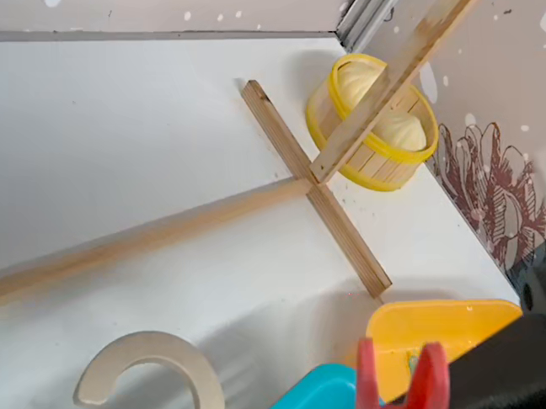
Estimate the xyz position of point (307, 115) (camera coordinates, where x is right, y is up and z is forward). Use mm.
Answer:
(48, 106, 705)

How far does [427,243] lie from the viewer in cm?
68.4

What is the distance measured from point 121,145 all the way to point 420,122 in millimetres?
381

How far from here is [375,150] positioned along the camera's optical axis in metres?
0.65

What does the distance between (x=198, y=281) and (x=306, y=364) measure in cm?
11.7

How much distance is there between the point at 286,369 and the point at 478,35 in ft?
1.68

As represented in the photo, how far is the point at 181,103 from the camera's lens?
62.6 centimetres

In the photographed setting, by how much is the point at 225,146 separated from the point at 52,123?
16.6 cm

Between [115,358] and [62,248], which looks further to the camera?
[62,248]

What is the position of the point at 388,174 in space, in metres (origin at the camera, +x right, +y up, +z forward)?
(0.143, 0.035, 0.677)

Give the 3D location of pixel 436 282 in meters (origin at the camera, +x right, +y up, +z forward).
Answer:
(0.195, -0.084, 0.653)

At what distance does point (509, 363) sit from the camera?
0.484 ft

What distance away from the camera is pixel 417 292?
0.63 meters

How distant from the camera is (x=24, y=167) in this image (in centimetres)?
50.2

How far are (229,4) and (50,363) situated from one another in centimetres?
48.7

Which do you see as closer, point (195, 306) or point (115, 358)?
point (115, 358)

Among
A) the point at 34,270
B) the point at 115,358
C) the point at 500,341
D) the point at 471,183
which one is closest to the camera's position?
the point at 500,341

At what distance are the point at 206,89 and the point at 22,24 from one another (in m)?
0.19

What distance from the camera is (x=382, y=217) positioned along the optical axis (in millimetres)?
673

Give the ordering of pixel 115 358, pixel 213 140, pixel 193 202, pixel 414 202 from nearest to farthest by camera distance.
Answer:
pixel 115 358 → pixel 193 202 → pixel 213 140 → pixel 414 202

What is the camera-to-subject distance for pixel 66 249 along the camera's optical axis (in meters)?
0.48

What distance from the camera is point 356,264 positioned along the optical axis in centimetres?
60.4

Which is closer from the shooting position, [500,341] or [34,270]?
[500,341]
